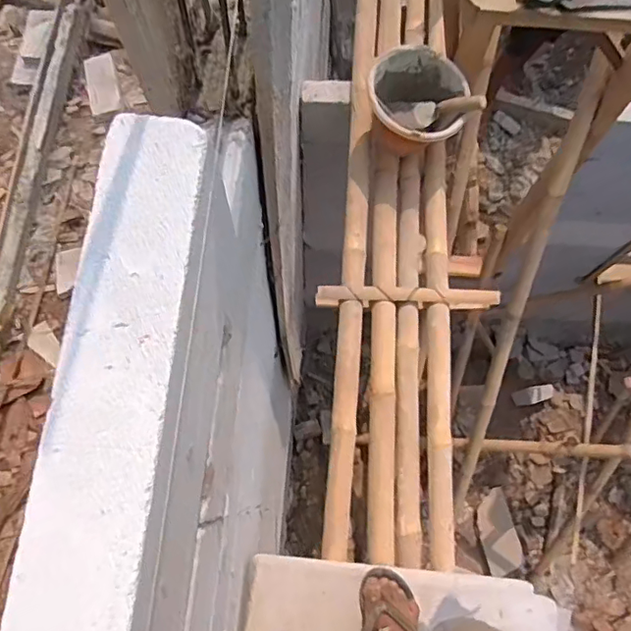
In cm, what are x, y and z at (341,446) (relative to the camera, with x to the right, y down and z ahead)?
(6.2, 32.1, 136.1)

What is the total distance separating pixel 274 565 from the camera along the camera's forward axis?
3.638 feet

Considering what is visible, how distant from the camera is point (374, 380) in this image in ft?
4.81

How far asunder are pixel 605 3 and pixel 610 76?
0.30 meters

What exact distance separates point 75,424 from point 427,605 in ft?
3.32

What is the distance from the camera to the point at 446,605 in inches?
44.41

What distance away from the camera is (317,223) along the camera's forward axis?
276.6 centimetres

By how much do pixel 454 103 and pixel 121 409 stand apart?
1343 millimetres

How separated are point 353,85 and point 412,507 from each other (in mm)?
1207

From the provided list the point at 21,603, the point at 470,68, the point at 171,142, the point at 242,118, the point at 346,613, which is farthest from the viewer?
the point at 470,68

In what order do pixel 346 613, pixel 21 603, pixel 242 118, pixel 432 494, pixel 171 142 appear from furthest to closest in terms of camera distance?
pixel 432 494 > pixel 346 613 > pixel 242 118 > pixel 171 142 > pixel 21 603

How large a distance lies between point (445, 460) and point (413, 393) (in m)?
0.18

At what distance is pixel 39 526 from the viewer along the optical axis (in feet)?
1.11

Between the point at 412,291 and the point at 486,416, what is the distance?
3.980ft

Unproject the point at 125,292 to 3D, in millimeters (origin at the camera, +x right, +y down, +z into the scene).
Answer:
(-128, -15, 382)

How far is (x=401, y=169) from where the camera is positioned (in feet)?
5.34

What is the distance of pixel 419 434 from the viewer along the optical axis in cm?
140.1

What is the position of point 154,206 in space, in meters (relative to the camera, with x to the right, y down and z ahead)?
(-0.114, -0.077, 0.402)

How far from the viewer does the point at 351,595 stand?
3.680ft

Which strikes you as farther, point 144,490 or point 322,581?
point 322,581

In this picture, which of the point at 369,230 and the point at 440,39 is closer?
the point at 369,230

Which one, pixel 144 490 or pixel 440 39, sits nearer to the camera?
pixel 144 490

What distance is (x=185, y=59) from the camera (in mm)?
668
